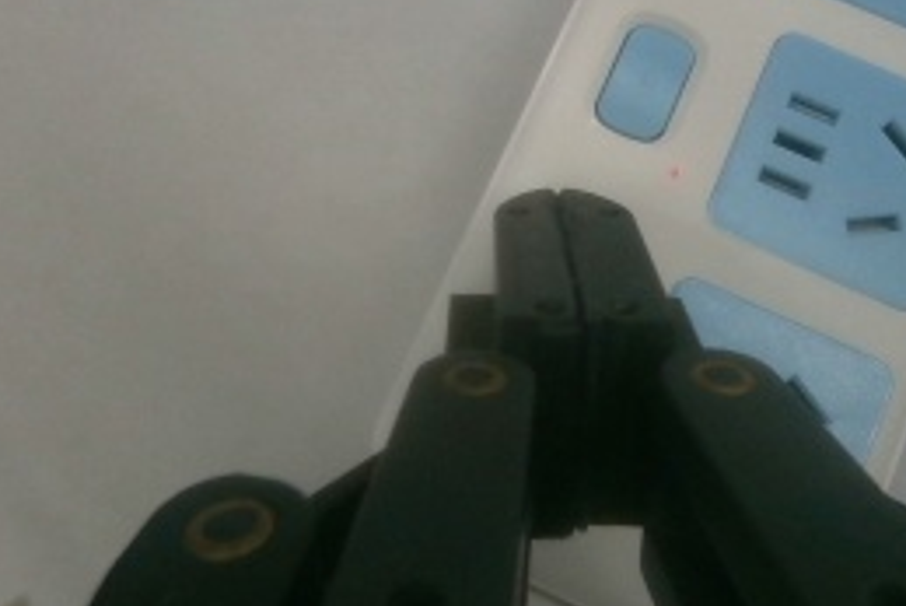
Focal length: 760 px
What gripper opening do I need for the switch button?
about 0.011 meters
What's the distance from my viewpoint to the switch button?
about 0.118 meters
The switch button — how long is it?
about 0.018 meters
